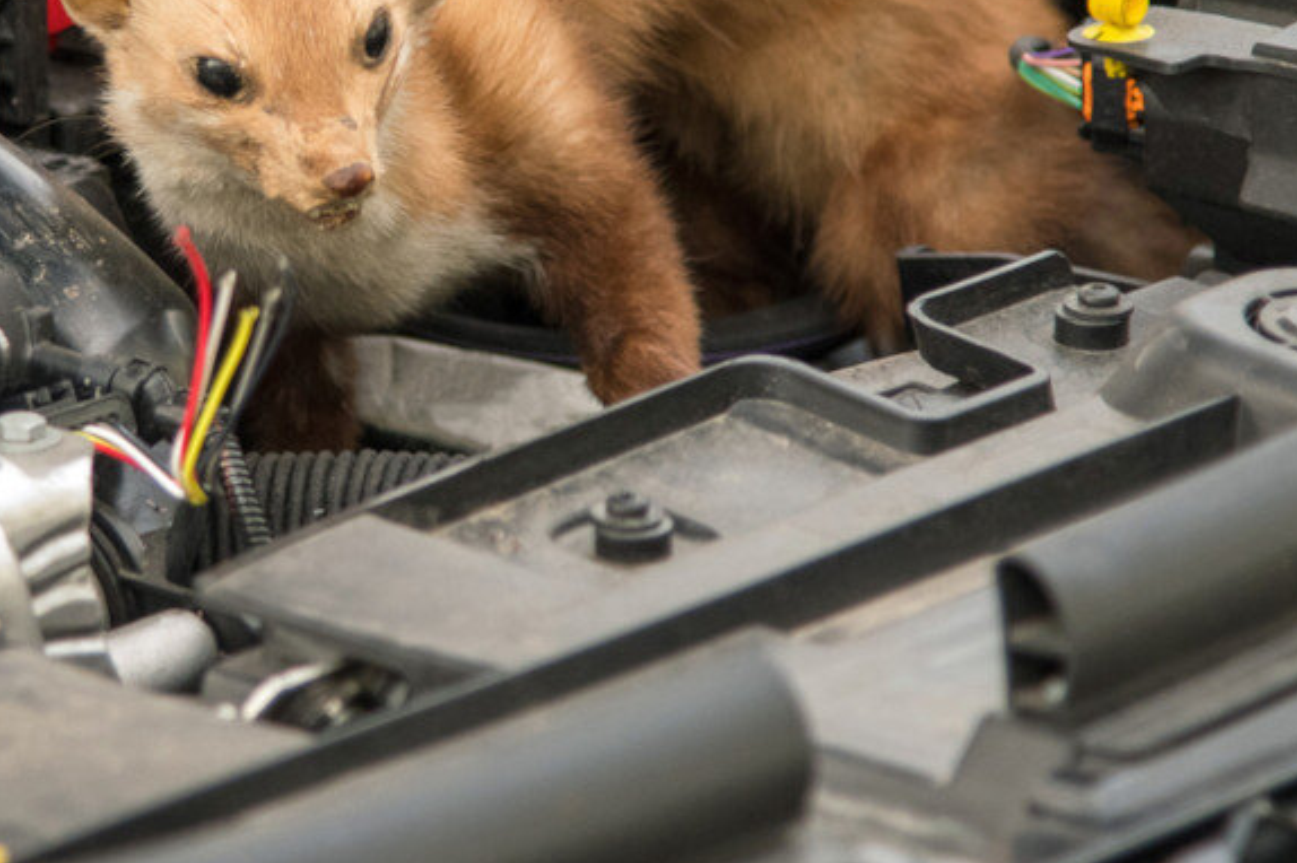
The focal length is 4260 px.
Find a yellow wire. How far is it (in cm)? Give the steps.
Position in the image: (215, 401)
Edges: (186, 493), (249, 306)
Size in pixels = √((249 − 186)² + (493 − 306)²) = 197 px
Actual size ≈ 4.5 cm
Distance = focal length × actual size ÷ size in pixels = 4260 × 4.5 ÷ 197 = 97.3 cm
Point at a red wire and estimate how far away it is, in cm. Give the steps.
Position in the image: (199, 326)
Edges: (181, 446), (193, 231)
Size in pixels = √((193 − 181)² + (446 − 231)²) = 215 px
Actual size ≈ 5.4 cm
Distance = focal length × actual size ÷ size in pixels = 4260 × 5.4 ÷ 215 = 107.0 cm
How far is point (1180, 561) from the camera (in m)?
0.740
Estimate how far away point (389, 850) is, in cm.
68.1
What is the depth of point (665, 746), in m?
0.703
